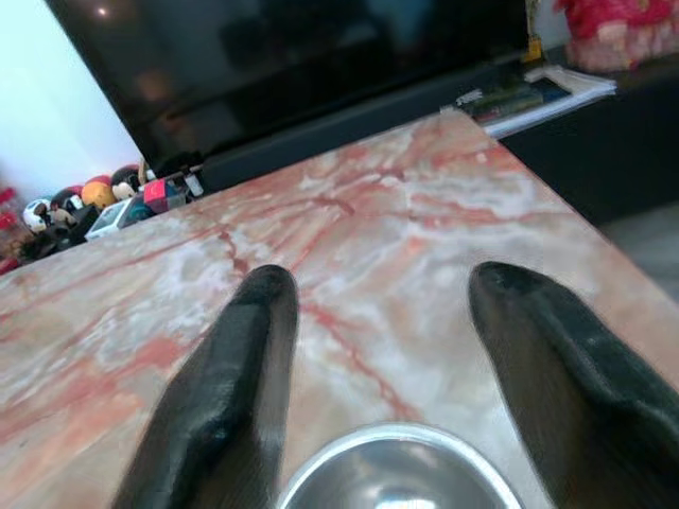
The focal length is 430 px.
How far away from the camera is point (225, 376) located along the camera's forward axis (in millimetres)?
60

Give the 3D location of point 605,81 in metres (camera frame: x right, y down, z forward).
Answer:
(0.573, -0.362, 0.906)

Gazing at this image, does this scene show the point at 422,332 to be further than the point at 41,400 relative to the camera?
No

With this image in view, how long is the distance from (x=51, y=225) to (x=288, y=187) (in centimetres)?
102.5

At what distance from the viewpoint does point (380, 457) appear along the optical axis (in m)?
0.220

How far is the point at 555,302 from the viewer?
0.244ft

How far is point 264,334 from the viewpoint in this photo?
0.068m

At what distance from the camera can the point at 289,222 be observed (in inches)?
21.60

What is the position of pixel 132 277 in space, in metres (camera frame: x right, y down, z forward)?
(-0.278, 0.036, 0.583)

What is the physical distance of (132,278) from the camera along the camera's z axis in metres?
0.580

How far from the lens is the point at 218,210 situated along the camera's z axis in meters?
0.669

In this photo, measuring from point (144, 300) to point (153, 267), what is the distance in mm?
82

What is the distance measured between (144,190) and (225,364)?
48.36 inches

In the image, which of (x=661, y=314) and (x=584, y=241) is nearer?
(x=661, y=314)

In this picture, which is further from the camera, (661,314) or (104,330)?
(104,330)

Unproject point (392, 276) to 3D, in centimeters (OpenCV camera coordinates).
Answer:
(5.0, 2.3, 39.0)

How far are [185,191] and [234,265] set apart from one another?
76.2 cm

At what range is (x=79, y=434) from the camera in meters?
0.365

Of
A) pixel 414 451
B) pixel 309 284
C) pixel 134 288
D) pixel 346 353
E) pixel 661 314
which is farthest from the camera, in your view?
pixel 134 288

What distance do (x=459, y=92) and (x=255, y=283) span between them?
109.9 centimetres

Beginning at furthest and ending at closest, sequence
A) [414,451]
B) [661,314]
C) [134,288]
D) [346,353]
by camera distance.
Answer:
[134,288], [346,353], [661,314], [414,451]

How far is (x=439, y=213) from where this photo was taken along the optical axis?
17.52 inches

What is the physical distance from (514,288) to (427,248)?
1.067 ft
